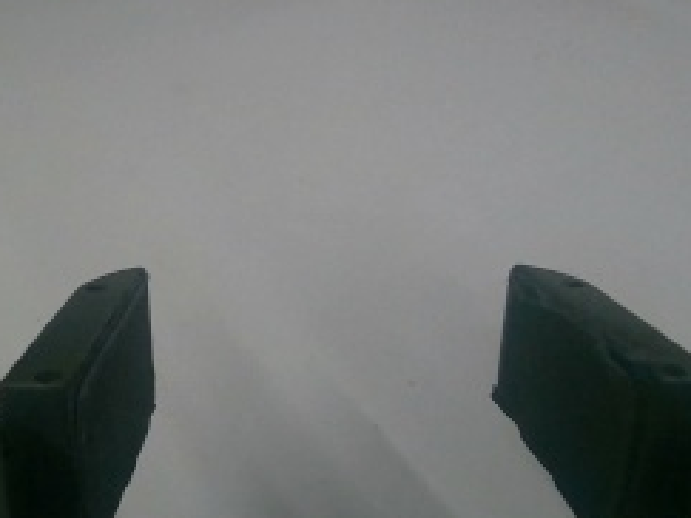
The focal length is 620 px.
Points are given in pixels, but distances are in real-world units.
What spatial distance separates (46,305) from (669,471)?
0.458 feet

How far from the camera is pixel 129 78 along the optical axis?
8.31 inches

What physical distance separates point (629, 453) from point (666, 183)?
0.13 m

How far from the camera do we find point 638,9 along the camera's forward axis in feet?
0.77

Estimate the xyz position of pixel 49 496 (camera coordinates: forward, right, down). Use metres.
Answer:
(0.066, -0.033, 0.027)

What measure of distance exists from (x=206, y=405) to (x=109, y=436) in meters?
0.06

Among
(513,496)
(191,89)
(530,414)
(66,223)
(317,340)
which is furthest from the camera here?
(191,89)

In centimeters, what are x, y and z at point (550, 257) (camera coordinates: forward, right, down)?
(16.5, 5.2, 0.0)

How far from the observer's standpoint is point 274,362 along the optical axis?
0.475 ft

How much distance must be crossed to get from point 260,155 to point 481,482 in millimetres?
111

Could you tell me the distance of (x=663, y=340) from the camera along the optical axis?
7.8 centimetres

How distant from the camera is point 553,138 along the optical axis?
19.2 cm

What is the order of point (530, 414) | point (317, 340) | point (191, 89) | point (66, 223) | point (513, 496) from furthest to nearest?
point (191, 89)
point (66, 223)
point (317, 340)
point (513, 496)
point (530, 414)

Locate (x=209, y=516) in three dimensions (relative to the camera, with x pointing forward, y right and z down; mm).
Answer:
(123, -28, 53)

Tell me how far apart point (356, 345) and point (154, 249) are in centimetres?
6.2

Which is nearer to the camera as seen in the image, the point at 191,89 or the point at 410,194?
the point at 410,194

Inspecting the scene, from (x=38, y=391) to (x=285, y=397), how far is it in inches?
3.16

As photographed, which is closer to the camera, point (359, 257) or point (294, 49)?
point (359, 257)

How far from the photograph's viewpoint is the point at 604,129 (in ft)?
0.64

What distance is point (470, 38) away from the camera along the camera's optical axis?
224 millimetres

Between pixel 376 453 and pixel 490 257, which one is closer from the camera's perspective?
pixel 376 453

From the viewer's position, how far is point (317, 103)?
0.20 m

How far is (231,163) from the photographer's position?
7.30 inches
